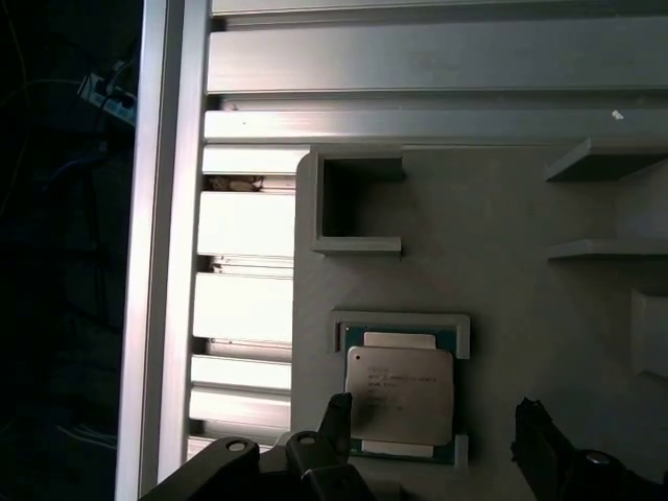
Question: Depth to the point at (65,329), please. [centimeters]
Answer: approx. 112.1 centimeters

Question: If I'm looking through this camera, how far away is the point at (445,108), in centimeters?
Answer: approx. 18.1 centimeters

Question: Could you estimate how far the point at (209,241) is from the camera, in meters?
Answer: approx. 0.200 meters

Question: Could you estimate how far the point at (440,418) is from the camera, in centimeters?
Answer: approx. 15.5 centimeters

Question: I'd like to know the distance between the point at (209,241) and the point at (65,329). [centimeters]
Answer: approx. 115.7 centimeters

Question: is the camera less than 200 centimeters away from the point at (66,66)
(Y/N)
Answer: Y

